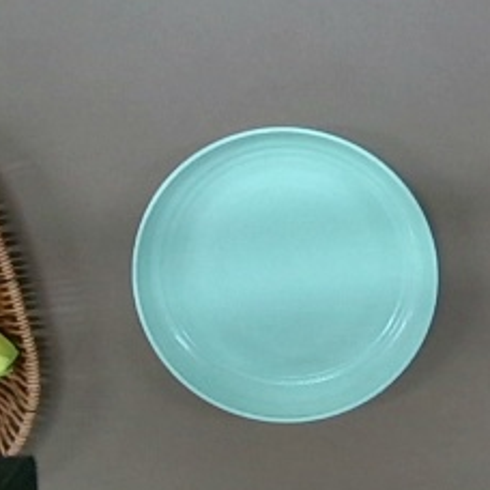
Let's figure out how wide the mint-green plate is.
7.8 inches
